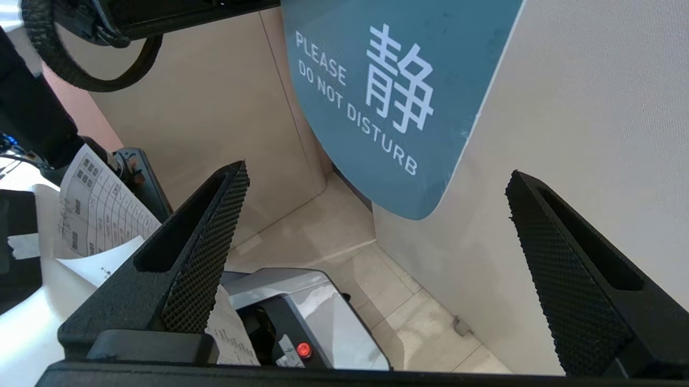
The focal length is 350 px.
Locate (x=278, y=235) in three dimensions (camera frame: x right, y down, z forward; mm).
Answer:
(-209, 125, 1053)

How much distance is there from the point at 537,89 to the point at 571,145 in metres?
0.064

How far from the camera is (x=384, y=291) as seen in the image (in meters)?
0.908

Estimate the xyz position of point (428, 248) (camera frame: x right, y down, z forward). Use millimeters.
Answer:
(172, 114, 740)

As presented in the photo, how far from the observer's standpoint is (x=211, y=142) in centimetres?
82.1

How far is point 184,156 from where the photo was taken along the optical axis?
31.31 inches

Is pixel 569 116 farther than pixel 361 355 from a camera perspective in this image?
No

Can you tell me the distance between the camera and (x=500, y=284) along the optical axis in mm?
613

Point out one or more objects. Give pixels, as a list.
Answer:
- sign (388, 97)

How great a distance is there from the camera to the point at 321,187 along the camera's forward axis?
1.125 meters

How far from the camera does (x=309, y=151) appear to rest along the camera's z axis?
1020 mm

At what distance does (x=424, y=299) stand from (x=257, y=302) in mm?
415

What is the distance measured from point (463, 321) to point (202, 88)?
789 mm

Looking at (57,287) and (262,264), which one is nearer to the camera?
(57,287)

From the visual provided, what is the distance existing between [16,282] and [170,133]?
24.10 inches

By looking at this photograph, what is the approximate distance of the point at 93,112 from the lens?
648 millimetres

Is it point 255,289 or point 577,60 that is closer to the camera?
point 577,60

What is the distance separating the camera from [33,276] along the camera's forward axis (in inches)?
8.26
